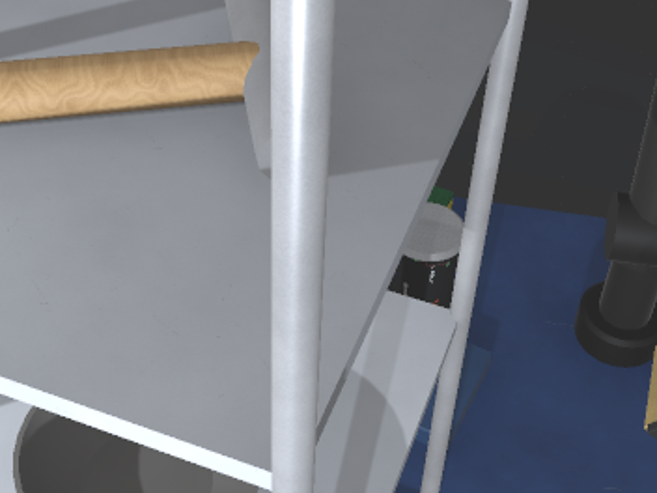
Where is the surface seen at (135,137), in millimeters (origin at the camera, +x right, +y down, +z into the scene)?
(-79, -45, 473)

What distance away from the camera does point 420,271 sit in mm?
939

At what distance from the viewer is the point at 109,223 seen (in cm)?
44.0

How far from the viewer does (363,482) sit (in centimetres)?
64.1

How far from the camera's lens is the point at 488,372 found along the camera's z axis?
1003 millimetres

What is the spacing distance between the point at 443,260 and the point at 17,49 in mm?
489

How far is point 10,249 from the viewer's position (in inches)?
16.89

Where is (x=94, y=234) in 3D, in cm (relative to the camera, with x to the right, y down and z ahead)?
(-8.8, -0.5, 43.5)

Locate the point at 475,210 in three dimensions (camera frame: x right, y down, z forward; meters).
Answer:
(0.082, -0.021, 0.650)

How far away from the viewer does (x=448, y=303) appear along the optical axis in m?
0.980

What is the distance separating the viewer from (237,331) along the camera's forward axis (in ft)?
1.334

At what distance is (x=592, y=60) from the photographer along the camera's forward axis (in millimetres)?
2661

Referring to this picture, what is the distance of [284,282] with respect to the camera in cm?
29.1
